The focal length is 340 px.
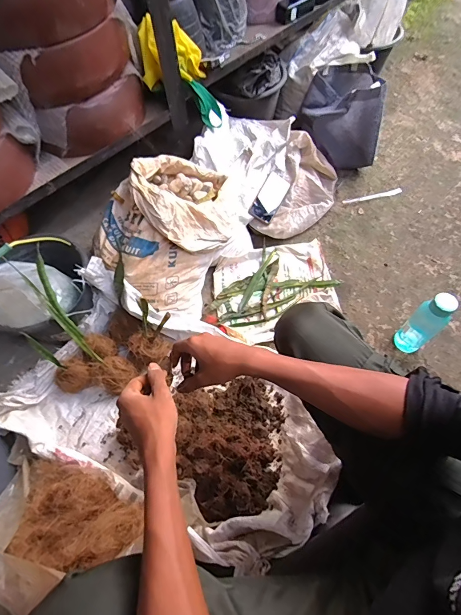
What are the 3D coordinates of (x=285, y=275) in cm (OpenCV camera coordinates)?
(16.4, -9.6, 102.6)

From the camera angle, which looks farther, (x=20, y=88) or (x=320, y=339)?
(x=20, y=88)

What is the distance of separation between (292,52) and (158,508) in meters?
1.40

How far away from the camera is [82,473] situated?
744mm

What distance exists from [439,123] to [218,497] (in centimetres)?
147.5

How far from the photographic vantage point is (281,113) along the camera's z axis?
1.26 meters

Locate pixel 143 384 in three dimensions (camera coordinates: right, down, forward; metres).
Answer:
(-0.120, 0.106, 0.473)

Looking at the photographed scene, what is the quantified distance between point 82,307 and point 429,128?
136.8cm

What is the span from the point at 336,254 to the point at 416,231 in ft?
0.88

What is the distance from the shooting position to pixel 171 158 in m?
0.93

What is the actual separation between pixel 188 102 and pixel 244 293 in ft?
1.83

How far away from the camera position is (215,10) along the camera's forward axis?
38.87 inches

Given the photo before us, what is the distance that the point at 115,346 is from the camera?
2.902ft

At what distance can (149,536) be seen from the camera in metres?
0.32

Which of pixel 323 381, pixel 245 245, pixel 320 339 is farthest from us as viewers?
pixel 245 245

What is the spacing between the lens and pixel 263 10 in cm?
107.5

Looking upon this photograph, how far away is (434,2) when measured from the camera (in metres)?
1.64

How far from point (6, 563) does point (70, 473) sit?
7.04 inches

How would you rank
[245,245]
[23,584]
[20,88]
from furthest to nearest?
[245,245] > [20,88] > [23,584]

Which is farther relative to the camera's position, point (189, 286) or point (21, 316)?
point (189, 286)

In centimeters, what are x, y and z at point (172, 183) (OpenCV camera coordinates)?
(-16.3, -34.7, 95.6)

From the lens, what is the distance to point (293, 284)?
1.00 metres

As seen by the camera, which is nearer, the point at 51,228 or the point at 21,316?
the point at 21,316
